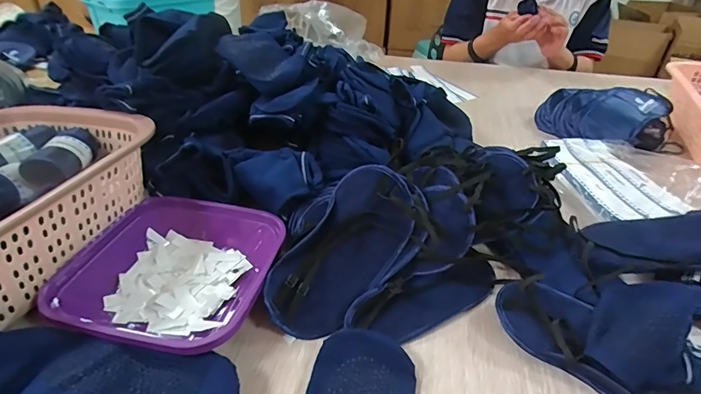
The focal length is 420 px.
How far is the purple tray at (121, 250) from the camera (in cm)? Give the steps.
Endpoints: (40, 289), (262, 287)
Actual span ≈ 22.5 cm
Apparent span = √((262 − 40)² + (289 − 287)²) = 222 px
Depth = focal length × actual span ÷ apparent span = 420 × 22.5 ÷ 222 = 42.6 cm
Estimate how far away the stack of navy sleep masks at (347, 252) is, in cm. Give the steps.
Endpoints: (400, 176), (272, 321)
Actual span ≈ 19.0 cm
Apparent span = √((400 − 272)² + (321 − 176)²) = 193 px
Depth = focal length × actual span ÷ apparent span = 420 × 19.0 ÷ 193 = 41.3 cm
